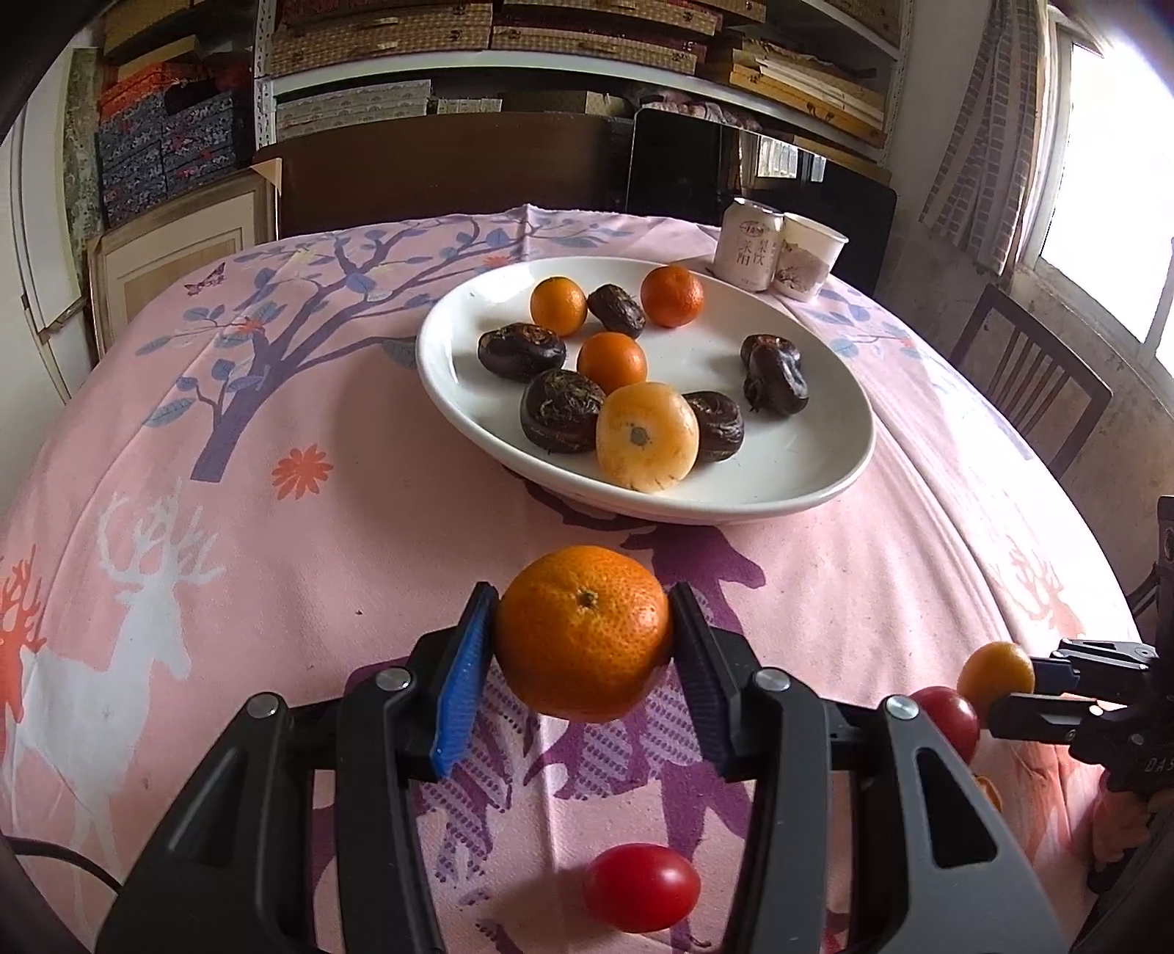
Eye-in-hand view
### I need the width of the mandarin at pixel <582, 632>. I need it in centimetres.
4.3

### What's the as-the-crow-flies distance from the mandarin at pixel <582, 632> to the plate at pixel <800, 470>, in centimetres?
16.4

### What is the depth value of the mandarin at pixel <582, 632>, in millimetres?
95

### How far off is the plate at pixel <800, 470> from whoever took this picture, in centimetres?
20.9

